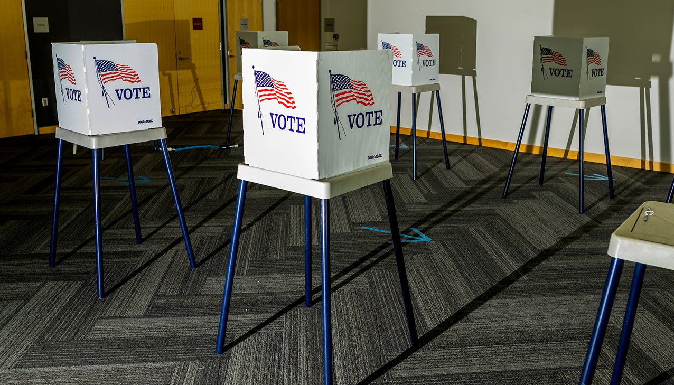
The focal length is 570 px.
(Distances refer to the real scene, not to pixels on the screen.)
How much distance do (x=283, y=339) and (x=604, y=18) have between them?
448 centimetres

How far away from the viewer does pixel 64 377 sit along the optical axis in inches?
80.3

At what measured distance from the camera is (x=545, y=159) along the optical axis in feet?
16.9

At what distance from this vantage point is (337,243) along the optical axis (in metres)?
3.37

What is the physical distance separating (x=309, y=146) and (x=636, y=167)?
14.7 feet

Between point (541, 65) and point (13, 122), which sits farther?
point (13, 122)

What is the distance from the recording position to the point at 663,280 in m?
2.87

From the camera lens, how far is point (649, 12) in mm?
4933

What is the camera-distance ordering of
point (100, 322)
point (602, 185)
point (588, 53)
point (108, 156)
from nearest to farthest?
point (100, 322) → point (588, 53) → point (602, 185) → point (108, 156)

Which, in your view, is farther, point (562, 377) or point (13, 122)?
point (13, 122)

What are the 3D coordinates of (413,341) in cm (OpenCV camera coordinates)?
(30, 58, 225)

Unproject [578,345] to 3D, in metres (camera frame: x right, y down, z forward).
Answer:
(0.96, 0.60, 2.27)

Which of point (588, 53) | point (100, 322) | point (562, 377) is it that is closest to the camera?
point (562, 377)

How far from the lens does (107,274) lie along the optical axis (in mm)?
2905

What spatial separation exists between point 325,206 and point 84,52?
137 centimetres

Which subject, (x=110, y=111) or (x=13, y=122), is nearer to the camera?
(x=110, y=111)

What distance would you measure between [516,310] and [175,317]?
1.50 metres

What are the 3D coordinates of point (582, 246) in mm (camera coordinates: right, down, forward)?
(1429, 313, 3331)

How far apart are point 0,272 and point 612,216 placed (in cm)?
369

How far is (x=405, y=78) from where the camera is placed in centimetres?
470

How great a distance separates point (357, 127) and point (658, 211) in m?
0.90

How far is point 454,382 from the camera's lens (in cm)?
201

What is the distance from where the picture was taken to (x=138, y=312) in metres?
2.51
